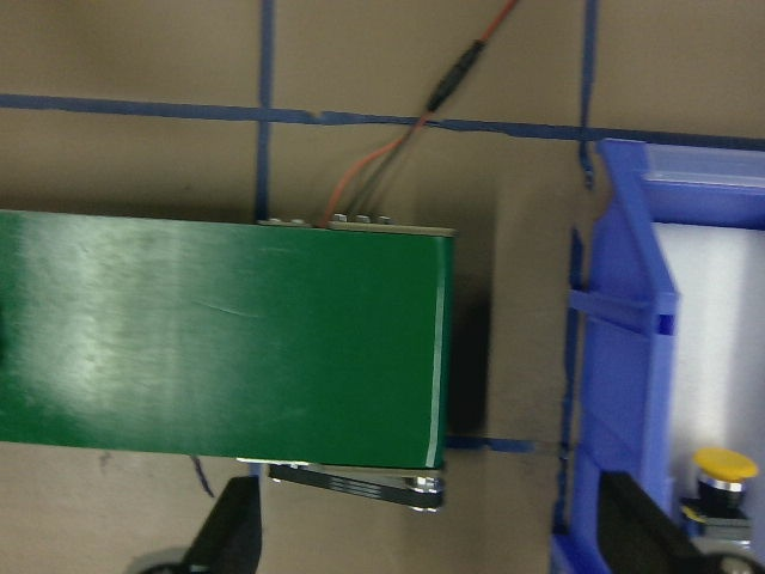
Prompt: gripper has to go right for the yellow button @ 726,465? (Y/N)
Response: Y

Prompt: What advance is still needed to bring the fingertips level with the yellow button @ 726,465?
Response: 20.7 cm

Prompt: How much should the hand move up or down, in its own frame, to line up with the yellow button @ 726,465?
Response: down 8.3 cm

